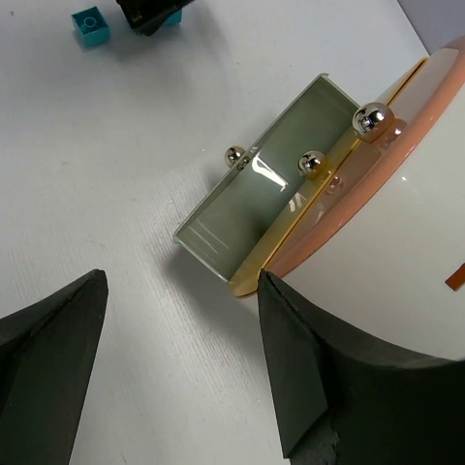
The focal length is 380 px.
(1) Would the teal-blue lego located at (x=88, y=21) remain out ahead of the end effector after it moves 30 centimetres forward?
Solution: yes
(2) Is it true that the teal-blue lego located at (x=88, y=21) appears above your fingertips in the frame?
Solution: yes
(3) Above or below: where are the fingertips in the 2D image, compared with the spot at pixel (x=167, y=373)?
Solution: above
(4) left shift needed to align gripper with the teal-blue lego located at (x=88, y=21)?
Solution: yes
